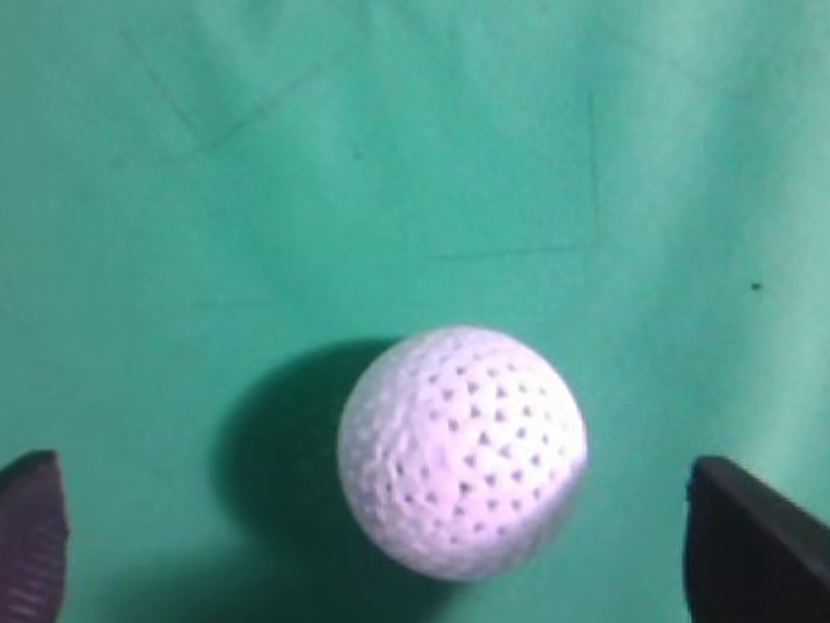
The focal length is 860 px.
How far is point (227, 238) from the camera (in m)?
0.16
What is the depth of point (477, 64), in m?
0.17
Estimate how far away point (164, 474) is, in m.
0.16
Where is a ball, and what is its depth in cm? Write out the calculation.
Position in the image: (461, 435)
Edges: (422, 333), (501, 570)
Span in the image = sqrt((501 - 422)**2 + (570 - 333)**2) = 250 px
Actual span ~ 3.7 cm
Depth = focal length * actual span / span in the image = 860 * 3.7 / 250 = 12.7 cm
